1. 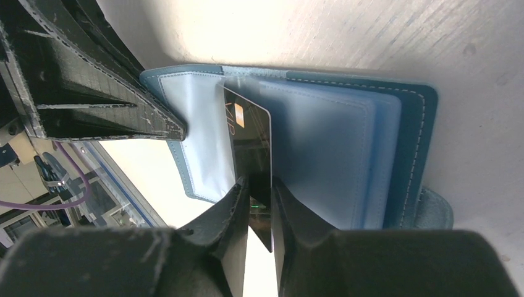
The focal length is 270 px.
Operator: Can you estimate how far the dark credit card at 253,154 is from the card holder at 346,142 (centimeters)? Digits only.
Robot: 4.9
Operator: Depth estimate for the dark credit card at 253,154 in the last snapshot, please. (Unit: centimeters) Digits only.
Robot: 14.1
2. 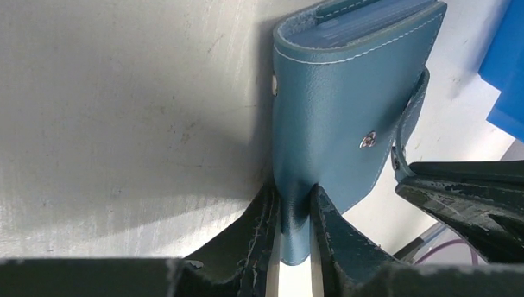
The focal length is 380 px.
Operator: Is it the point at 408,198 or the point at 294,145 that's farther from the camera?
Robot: point at 408,198
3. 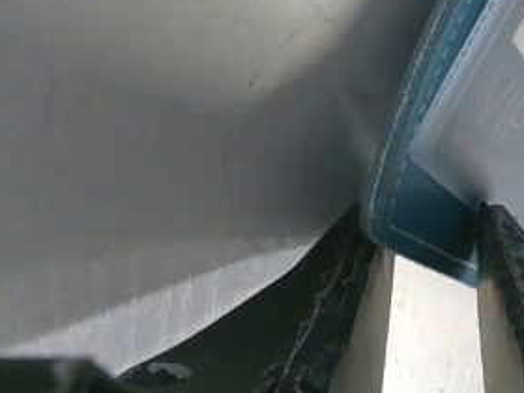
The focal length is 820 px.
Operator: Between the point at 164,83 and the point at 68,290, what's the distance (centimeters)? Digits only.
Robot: 3.2
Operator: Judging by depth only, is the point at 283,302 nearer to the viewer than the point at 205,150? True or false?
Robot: True
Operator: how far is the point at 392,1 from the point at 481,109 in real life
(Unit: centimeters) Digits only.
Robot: 2.3
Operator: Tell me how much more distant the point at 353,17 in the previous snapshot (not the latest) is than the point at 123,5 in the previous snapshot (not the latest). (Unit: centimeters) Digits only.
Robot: 3.7
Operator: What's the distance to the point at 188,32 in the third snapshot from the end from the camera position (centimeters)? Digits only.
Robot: 14.7
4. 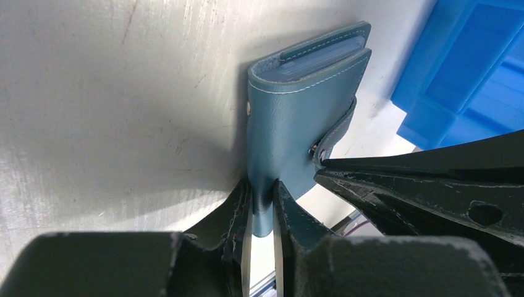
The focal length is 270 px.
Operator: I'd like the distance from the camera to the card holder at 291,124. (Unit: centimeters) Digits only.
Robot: 11.3
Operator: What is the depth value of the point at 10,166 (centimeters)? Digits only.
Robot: 6.4
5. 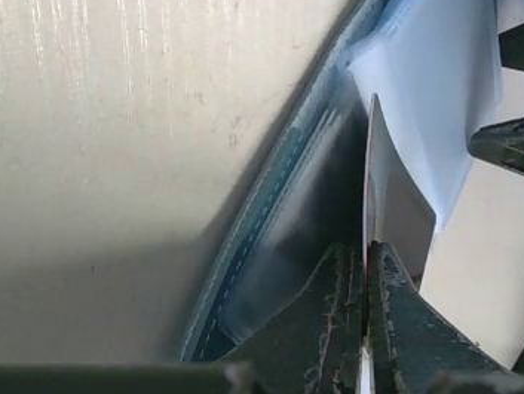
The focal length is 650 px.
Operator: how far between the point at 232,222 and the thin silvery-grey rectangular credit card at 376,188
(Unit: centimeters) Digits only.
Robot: 4.1
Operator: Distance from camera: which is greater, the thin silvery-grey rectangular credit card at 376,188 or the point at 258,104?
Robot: thin silvery-grey rectangular credit card at 376,188
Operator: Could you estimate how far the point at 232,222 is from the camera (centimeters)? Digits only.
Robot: 13.5
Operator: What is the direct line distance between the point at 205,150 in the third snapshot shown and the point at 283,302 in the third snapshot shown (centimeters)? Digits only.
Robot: 2.9
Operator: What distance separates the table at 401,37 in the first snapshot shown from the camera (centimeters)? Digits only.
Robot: 8.6
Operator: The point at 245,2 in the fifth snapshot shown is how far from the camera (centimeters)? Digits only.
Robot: 12.3
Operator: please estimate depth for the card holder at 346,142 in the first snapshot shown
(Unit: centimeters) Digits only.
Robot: 11.5
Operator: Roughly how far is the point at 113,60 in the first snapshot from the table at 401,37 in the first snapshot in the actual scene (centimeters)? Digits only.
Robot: 14.7
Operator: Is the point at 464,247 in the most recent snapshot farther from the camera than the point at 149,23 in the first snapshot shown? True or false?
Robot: True
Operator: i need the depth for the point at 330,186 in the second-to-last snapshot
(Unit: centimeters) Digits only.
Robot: 15.3
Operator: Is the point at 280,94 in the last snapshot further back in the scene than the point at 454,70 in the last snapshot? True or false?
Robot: False
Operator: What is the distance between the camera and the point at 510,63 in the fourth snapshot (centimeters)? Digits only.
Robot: 31.1
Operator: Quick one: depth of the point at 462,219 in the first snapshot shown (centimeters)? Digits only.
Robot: 10.0
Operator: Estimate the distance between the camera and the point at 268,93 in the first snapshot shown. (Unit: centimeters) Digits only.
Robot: 12.8
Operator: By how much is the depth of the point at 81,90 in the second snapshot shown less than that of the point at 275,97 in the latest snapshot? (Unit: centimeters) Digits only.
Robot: 5.9
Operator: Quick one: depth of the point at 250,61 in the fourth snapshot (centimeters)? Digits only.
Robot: 9.9
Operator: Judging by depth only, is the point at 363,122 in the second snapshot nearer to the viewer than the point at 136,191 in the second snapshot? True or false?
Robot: False
